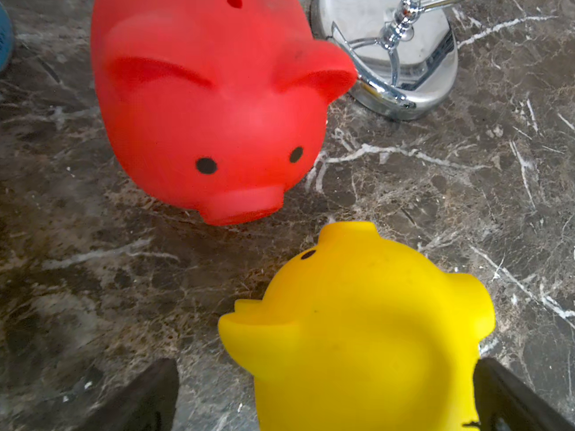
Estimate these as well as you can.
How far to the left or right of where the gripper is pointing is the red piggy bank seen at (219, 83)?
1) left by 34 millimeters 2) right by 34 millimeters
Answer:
1
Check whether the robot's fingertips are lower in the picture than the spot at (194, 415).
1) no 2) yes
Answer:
1
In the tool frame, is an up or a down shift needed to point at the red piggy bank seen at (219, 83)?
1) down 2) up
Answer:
2
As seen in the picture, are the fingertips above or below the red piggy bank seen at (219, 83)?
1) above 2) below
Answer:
2
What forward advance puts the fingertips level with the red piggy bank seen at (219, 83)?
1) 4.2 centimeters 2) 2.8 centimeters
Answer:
1
